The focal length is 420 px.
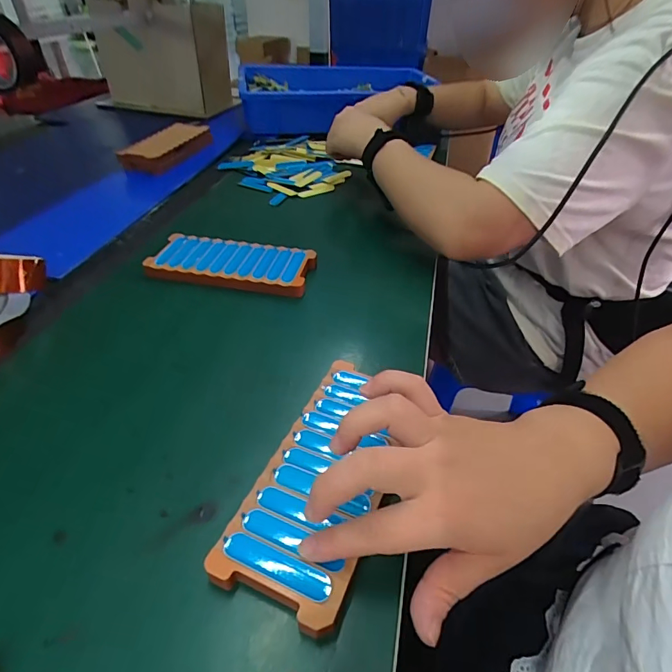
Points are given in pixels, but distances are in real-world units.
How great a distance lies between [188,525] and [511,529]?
0.183 meters

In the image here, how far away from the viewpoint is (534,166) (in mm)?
414

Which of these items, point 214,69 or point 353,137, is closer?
point 353,137

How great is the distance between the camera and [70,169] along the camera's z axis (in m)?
0.891

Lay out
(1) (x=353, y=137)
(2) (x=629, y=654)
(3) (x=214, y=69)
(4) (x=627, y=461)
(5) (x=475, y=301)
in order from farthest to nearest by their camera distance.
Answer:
(3) (x=214, y=69)
(5) (x=475, y=301)
(1) (x=353, y=137)
(4) (x=627, y=461)
(2) (x=629, y=654)

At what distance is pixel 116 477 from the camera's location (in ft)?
0.908

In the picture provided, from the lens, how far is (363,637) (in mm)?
225

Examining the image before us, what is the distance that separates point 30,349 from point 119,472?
16.7 centimetres

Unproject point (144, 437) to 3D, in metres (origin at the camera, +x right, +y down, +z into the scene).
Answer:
(-0.136, 0.073, 0.302)

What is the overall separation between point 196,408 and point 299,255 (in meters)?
0.217

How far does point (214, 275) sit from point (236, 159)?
0.368 m

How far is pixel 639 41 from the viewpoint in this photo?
1.325 feet

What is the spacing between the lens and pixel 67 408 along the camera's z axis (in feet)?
1.043

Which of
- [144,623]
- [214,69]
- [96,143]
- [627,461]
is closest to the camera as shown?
[144,623]

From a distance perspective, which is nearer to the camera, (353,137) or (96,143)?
(353,137)

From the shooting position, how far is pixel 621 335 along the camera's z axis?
643 mm

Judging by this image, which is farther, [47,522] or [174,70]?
[174,70]

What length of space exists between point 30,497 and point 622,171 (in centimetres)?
57.0

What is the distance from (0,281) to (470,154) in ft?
2.734

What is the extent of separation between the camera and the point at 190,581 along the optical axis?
0.233 meters

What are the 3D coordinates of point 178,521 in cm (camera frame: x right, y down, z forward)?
(-9.6, 11.3, 25.7)

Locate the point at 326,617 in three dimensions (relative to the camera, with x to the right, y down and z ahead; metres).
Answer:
(-0.005, 0.138, 0.208)

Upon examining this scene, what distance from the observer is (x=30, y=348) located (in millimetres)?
367
